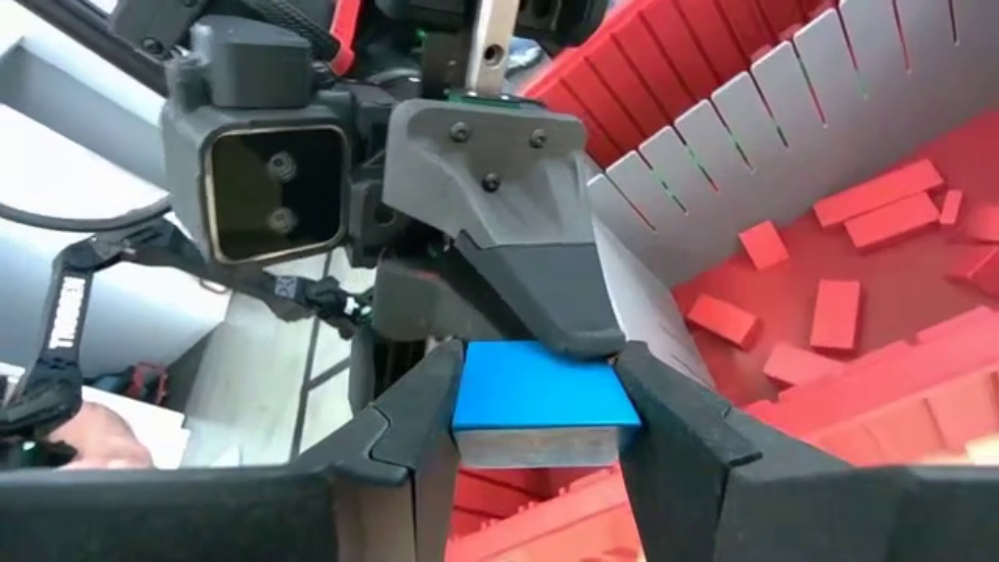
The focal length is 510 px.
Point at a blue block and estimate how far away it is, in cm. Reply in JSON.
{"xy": [543, 387], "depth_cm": 9.5}
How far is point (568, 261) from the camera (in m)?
0.129
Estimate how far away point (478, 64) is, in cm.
14.7
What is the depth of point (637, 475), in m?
0.087
